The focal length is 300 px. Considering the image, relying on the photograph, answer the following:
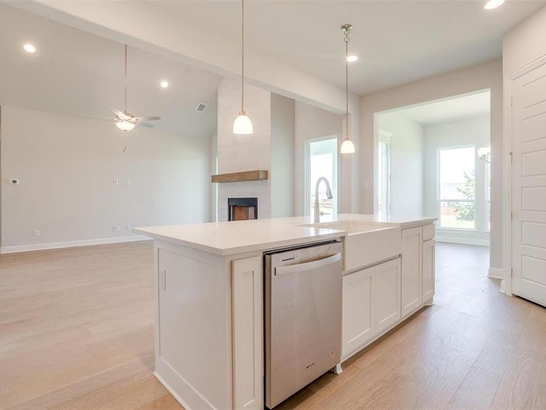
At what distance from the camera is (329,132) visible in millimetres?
5774

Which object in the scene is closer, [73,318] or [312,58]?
[73,318]

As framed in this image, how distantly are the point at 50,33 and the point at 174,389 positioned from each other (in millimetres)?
5289

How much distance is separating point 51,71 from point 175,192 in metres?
3.86

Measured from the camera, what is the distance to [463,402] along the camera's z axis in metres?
1.60

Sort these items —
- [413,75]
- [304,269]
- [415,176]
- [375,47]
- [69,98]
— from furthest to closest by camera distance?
[415,176] > [69,98] > [413,75] > [375,47] > [304,269]

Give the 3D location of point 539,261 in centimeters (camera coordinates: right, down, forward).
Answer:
(268, 57, 294)

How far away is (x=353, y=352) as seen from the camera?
203cm

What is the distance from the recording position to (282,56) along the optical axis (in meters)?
3.83

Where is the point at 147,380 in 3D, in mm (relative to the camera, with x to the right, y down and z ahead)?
(-775, 1085, 1864)

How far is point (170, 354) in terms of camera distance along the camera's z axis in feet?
5.78

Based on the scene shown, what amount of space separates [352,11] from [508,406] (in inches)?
130

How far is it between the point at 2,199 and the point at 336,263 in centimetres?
704

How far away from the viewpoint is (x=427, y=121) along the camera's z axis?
7.34 metres

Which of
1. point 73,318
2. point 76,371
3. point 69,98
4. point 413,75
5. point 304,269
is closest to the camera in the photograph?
point 304,269

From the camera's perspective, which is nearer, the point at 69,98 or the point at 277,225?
the point at 277,225

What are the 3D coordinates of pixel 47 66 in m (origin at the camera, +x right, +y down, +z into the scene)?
(-3.87, -2.38, 5.24)

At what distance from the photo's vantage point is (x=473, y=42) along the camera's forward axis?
11.5ft

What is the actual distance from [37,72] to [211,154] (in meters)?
4.51

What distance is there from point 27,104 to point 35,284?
413 centimetres

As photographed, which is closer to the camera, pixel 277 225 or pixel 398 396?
pixel 398 396

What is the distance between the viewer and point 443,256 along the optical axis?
550cm

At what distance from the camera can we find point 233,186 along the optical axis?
21.0ft
